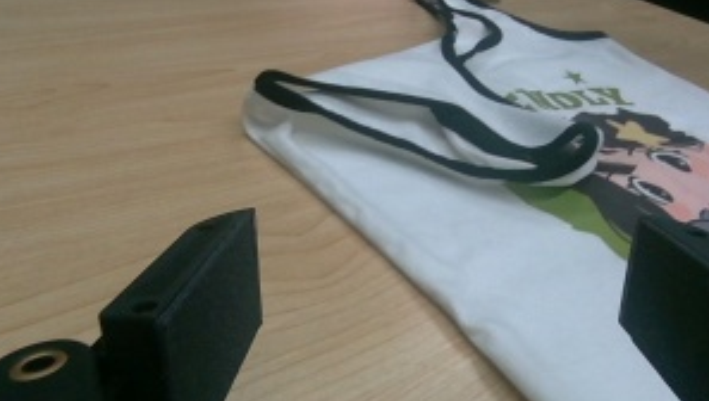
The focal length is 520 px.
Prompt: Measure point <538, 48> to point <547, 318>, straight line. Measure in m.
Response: 0.303 m

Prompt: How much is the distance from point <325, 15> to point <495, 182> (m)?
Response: 0.260 m

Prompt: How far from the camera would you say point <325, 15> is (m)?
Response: 0.440 m

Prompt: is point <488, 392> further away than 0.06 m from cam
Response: yep

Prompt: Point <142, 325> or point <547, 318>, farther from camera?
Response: point <547, 318>

